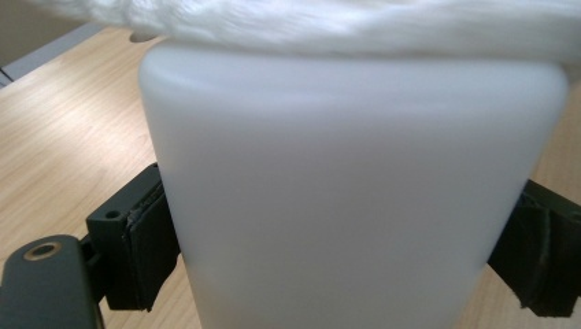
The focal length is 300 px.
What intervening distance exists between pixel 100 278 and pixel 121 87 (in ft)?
0.99

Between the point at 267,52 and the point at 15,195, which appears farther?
the point at 15,195

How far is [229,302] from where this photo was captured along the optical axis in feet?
0.23

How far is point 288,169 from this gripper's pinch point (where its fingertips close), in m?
0.06

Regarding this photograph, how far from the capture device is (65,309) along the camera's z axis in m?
0.05

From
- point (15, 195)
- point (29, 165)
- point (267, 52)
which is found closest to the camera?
point (267, 52)

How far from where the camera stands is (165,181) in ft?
0.22

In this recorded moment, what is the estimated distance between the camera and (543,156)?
0.615ft

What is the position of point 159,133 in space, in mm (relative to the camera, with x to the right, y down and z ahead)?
(-25, -6, 57)

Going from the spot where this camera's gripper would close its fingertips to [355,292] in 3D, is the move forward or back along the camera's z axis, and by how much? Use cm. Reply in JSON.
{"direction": "back", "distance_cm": 5.0}

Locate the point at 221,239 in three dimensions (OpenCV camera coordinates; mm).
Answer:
(-14, 15, 61)

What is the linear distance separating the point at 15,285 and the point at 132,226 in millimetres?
21

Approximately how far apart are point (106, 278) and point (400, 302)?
0.217ft

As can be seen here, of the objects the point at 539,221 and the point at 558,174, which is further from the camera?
the point at 558,174

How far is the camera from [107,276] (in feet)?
0.22

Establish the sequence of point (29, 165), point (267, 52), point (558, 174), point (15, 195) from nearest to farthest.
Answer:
point (267, 52)
point (558, 174)
point (15, 195)
point (29, 165)

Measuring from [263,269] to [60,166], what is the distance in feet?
0.87

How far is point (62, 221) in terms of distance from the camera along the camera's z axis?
0.21m

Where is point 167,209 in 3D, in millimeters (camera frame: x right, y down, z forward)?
(-33, 12, 79)

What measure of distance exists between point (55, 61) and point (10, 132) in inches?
5.34

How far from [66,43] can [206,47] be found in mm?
1636

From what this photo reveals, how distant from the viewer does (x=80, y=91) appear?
1.051 feet

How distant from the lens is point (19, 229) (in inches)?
8.28

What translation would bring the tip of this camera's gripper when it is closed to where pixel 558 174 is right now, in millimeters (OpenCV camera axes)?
(152, 4, 67)

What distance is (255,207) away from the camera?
0.05m

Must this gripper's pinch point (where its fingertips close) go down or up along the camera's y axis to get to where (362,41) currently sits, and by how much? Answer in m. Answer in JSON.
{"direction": "up", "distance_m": 0.023}

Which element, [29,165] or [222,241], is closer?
[222,241]
